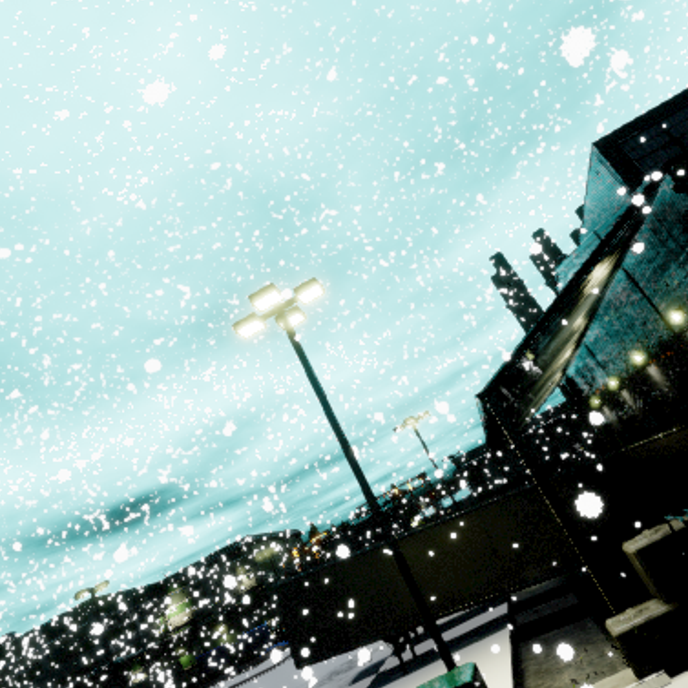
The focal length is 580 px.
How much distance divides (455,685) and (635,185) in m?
13.2

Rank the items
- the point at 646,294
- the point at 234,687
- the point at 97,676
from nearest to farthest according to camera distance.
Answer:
the point at 646,294
the point at 234,687
the point at 97,676

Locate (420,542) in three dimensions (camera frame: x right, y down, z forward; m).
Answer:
(2.54, 6.67, 20.26)

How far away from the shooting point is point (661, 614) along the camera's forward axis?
10.4 m

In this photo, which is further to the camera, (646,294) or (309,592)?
(309,592)

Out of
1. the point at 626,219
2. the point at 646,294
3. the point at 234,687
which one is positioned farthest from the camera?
the point at 234,687

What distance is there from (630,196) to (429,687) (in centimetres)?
1242

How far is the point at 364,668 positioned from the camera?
2685 cm

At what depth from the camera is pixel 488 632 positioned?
19.8 m

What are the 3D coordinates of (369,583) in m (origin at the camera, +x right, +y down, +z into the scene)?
(0.82, 8.08, 20.35)

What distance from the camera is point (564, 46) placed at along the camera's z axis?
3.14 m

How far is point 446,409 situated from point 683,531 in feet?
17.9

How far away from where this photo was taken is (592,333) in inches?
996

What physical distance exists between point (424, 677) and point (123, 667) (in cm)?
7218

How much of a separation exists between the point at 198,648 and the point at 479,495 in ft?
139

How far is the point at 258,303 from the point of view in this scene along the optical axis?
45.5 ft

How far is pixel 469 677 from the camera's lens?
34.7 ft

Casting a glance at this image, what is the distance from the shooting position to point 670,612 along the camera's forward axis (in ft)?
33.9

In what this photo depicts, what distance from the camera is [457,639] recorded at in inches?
834

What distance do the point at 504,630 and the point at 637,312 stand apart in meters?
10.9

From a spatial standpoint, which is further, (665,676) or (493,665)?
(493,665)

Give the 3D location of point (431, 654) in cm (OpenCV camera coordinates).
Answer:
(296, 1063, 2086)

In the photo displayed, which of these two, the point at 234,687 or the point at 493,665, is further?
the point at 234,687
